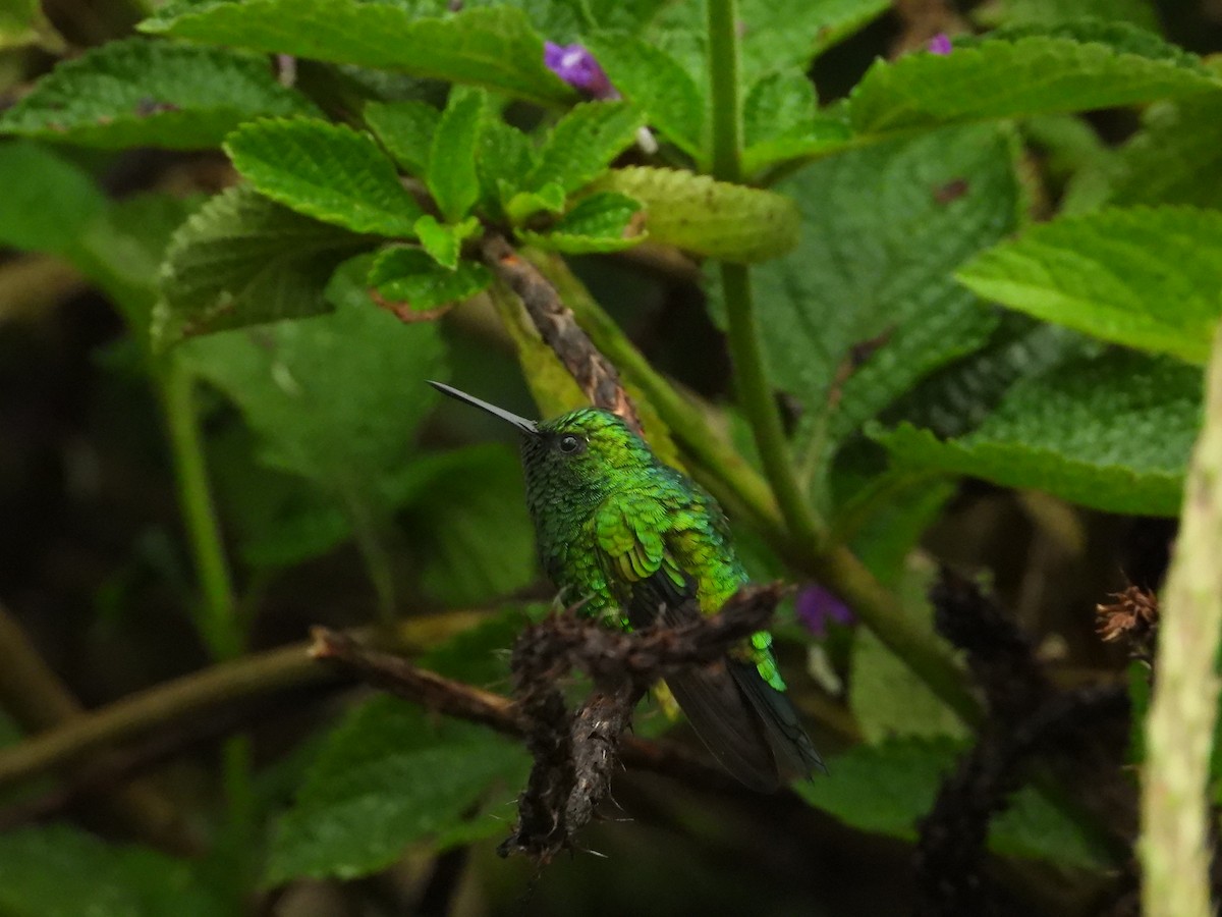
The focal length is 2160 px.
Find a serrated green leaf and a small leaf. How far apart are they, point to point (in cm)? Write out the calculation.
Serrated green leaf: at (881, 273), depth ≈ 38.2 cm
Small leaf: at (1014, 84), depth ≈ 29.4 cm
Difference across the image ≈ 2.0 cm
Depth difference = 38.2 - 29.4 = 8.8 cm
Straight-line distance = √(difference across the image² + depth difference²) = √(2.0² + 8.8²) = 9.0 cm
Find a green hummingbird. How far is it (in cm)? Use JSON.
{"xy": [654, 577], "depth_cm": 29.8}
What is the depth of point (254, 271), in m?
0.309
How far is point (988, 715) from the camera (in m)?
0.350
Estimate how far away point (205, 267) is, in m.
0.305
